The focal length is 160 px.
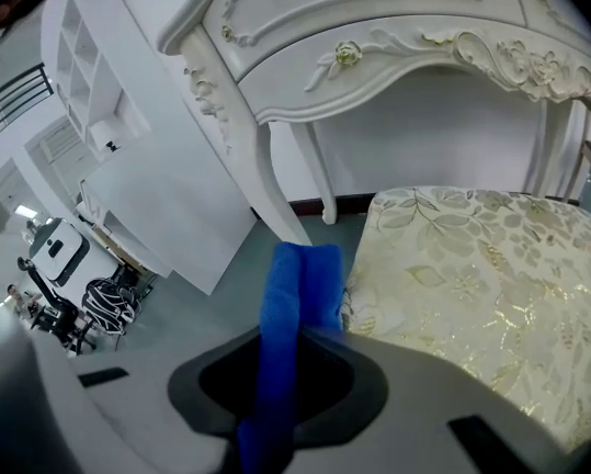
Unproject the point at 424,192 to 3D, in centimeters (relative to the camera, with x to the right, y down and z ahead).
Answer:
(13.3, -4.6, 14.7)

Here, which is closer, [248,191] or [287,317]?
[287,317]

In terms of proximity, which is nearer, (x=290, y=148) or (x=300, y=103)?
(x=300, y=103)

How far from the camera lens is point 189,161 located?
26.02 inches

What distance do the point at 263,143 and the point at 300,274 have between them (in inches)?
9.70

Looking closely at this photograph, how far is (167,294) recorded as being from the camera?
3.041 ft

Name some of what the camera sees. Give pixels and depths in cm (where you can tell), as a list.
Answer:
- cloth (298, 284): 10.9 cm
- seat (485, 275)

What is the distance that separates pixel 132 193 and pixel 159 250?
256 mm

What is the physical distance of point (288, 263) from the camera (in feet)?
0.367

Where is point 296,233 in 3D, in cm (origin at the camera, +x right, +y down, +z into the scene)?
(0.3, -0.9, 40.0)

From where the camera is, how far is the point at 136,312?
2.979 ft

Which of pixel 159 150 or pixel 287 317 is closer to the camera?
pixel 287 317

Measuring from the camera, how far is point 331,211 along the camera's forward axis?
740mm

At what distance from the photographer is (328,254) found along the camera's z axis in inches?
4.64

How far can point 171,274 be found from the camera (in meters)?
1.056

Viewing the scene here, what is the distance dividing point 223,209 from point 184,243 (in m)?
0.284

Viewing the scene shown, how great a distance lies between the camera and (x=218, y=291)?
2.578 feet

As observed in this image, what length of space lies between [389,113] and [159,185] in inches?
35.95
